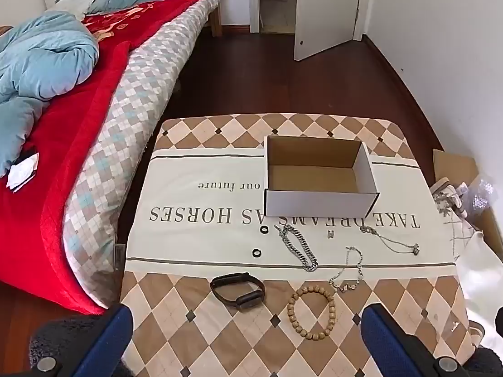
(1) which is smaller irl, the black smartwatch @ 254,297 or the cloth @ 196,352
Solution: black smartwatch
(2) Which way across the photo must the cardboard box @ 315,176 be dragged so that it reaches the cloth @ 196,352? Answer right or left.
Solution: left
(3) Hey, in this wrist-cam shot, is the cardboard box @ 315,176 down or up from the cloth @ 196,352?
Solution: up
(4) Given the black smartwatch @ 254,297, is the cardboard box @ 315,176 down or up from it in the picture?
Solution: up
